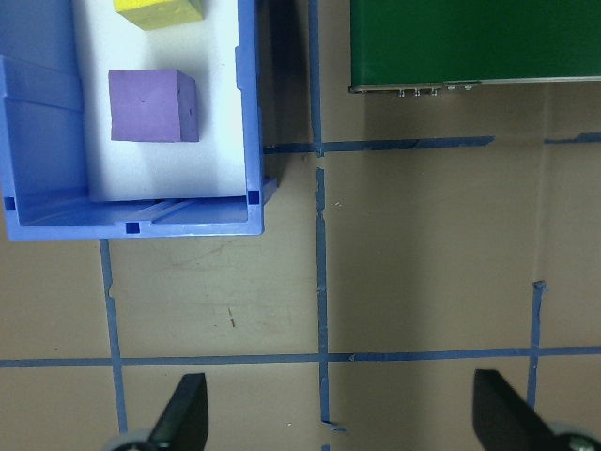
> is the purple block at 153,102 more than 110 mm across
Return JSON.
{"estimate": false}
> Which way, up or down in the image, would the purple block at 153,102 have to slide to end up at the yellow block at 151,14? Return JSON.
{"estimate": "up"}
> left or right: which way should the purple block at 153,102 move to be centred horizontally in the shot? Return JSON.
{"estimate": "right"}
